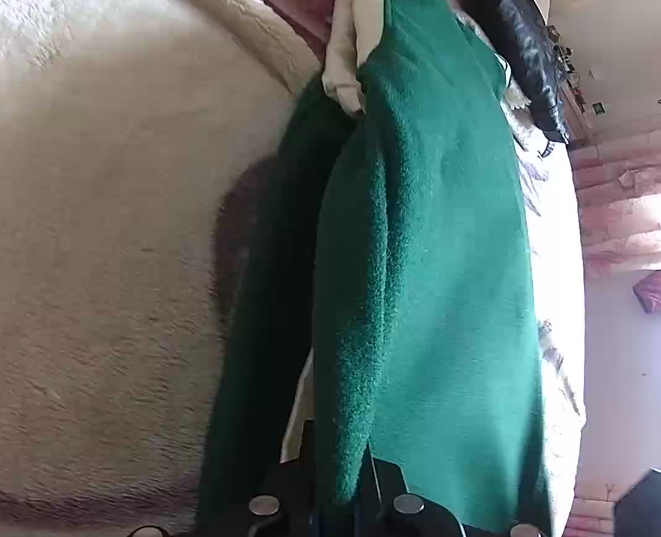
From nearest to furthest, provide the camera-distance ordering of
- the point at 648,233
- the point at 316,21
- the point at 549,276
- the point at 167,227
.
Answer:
the point at 167,227 < the point at 316,21 < the point at 549,276 < the point at 648,233

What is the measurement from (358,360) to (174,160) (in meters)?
0.145

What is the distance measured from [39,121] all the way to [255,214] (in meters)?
0.134

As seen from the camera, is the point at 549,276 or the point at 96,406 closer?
the point at 96,406

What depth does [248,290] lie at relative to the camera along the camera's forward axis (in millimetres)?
167

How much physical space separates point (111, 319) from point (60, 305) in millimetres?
27

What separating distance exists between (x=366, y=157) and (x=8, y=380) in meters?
0.183

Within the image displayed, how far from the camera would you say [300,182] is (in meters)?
0.194

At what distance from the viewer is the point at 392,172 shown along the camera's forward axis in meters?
0.153

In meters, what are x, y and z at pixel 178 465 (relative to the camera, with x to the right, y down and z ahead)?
(-0.075, 0.093, 0.157)

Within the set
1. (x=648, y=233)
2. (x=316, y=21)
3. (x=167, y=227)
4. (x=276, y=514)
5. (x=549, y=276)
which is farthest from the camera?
(x=648, y=233)

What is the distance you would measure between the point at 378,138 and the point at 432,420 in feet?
0.465

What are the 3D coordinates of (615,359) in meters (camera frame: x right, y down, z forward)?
(1.163, 0.318, 1.202)

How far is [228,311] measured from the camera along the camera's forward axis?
0.190 m

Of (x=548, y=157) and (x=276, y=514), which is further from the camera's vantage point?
(x=548, y=157)

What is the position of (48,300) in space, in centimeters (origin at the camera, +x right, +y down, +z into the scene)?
(-12.6, 0.9, 13.6)

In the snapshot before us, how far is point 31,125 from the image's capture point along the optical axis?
138 millimetres

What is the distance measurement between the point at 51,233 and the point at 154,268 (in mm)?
56

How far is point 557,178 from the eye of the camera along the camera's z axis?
703 millimetres

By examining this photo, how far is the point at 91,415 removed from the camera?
13.8 centimetres

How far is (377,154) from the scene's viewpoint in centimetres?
15.3

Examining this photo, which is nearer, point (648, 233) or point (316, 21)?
point (316, 21)

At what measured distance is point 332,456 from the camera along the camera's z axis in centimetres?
9.1
